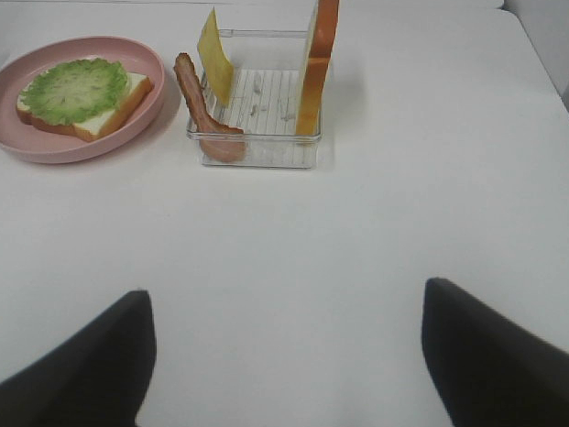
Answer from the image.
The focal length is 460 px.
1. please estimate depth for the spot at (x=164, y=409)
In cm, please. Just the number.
33.4
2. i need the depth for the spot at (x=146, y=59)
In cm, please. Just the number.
56.1
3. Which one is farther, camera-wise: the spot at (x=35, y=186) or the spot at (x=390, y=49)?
spot at (x=390, y=49)
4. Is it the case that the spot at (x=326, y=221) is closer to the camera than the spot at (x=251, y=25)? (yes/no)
yes
